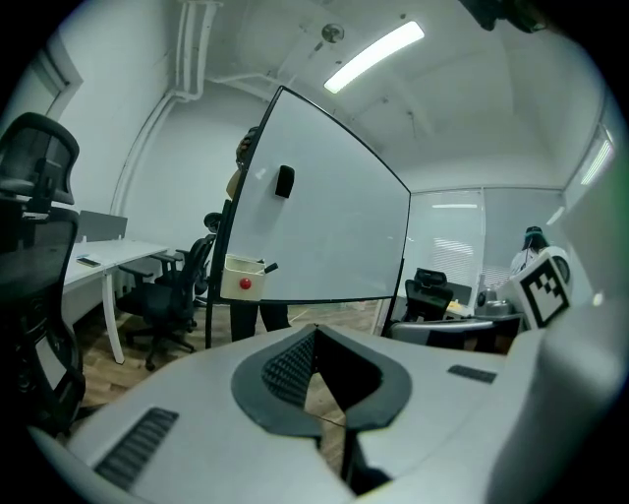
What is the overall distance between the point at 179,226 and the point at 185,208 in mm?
257

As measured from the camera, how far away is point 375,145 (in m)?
2.721

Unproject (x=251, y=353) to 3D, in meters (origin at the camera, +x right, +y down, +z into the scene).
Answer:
(-0.032, 0.051, 0.062)

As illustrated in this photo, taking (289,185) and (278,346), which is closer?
(278,346)

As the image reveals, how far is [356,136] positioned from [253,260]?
2.710ft

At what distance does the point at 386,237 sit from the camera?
91.5cm

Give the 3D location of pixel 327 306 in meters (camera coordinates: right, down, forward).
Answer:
(0.254, 1.077, 2.803)

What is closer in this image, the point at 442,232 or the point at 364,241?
the point at 364,241

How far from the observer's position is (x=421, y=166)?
7.472 feet

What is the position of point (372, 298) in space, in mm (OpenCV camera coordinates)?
(375, 303, 898)

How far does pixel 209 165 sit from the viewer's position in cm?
164.4

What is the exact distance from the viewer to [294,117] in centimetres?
48.4

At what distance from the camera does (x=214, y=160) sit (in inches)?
65.73

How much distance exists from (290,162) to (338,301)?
2.159 feet

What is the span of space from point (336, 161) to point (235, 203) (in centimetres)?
48.5

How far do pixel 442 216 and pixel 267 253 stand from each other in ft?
9.327

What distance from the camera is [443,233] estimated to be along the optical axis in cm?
199.5

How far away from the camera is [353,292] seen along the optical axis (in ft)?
2.547

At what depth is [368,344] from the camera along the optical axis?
0.074 metres

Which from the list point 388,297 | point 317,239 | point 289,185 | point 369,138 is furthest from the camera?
point 369,138

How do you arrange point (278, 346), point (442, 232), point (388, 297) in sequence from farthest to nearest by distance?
point (442, 232) → point (388, 297) → point (278, 346)

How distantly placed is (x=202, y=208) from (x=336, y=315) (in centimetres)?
270.7

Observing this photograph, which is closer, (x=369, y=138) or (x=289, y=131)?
(x=289, y=131)
